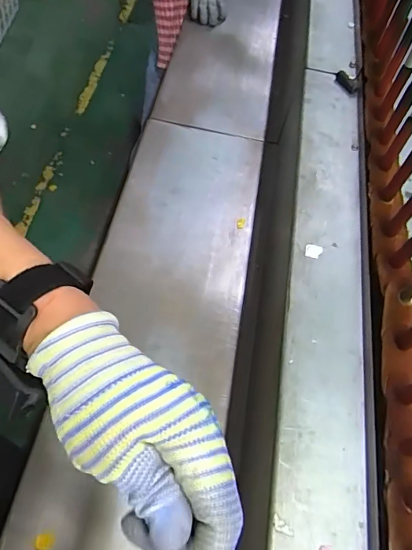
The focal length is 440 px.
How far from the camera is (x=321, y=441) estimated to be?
0.445 m

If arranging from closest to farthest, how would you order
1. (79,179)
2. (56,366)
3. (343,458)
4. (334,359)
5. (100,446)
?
(100,446) → (56,366) → (343,458) → (334,359) → (79,179)

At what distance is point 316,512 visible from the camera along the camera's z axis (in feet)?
1.376

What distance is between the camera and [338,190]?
599 mm

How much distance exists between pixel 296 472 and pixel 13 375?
0.939 ft

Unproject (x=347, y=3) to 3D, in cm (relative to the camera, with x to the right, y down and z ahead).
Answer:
(26.1, -50.1, 78.4)

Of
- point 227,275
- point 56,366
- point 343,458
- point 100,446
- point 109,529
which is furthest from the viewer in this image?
point 109,529

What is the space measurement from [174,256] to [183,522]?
554mm

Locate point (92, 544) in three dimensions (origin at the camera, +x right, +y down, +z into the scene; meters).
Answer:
(-0.200, 0.473, 0.816)

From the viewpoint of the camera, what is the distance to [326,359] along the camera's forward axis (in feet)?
1.602

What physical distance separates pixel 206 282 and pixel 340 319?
0.275 m

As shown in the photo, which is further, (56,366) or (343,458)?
(343,458)

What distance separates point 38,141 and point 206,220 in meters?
1.186

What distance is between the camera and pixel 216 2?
39.74 inches

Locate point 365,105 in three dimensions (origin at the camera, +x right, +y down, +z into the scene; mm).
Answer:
(250, -267, 676)

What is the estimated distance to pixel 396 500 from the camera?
40.9cm

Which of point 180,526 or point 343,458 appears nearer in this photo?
point 180,526

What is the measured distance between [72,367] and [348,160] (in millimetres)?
520

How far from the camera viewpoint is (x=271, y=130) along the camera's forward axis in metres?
0.883

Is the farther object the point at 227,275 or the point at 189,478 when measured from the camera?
the point at 227,275

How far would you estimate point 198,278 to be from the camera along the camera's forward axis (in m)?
0.738

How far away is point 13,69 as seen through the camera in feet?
5.721

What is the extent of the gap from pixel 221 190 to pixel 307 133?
0.215 metres
